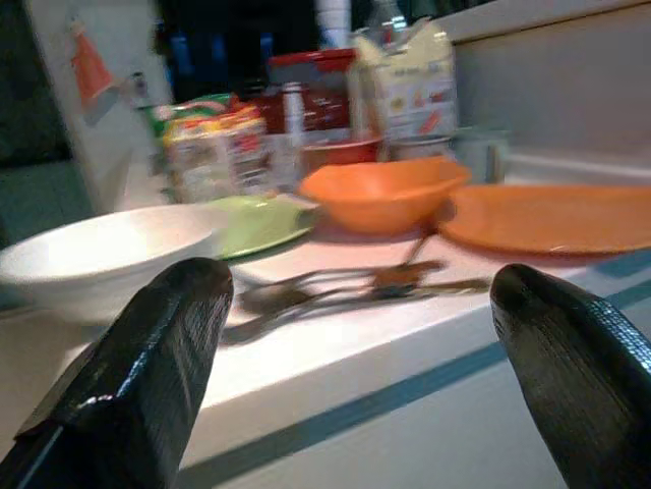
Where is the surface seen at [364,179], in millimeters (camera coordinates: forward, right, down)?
(525, 45, -83)

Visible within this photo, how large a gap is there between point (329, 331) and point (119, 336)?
213mm

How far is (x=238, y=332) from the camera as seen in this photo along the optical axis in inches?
10.91

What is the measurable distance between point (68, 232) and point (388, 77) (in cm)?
44.6

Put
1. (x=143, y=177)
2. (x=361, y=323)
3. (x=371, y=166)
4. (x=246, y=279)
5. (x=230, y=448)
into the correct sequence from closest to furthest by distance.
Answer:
1. (x=230, y=448)
2. (x=361, y=323)
3. (x=246, y=279)
4. (x=371, y=166)
5. (x=143, y=177)

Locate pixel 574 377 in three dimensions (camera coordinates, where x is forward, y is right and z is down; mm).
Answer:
(69, 41, 22)

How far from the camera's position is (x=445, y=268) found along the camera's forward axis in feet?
1.126

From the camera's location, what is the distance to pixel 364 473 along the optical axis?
0.307m

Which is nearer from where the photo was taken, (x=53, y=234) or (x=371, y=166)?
(x=53, y=234)

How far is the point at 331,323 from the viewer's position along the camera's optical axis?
279mm

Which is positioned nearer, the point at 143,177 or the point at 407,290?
the point at 407,290

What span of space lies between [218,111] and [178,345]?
0.629 m

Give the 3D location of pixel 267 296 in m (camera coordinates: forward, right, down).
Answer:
(0.318, -0.047, 0.040)

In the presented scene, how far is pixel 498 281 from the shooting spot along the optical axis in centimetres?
9.9

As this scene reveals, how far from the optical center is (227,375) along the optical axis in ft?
0.779

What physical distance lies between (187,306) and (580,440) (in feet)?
0.234

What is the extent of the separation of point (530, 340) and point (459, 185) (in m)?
0.338

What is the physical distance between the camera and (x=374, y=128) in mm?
618

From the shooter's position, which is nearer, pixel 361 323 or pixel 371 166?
pixel 361 323

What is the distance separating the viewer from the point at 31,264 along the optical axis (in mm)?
298

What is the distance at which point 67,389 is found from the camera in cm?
5.8

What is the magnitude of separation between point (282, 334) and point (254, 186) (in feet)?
1.289

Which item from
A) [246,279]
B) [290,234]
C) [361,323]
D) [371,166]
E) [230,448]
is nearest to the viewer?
[230,448]
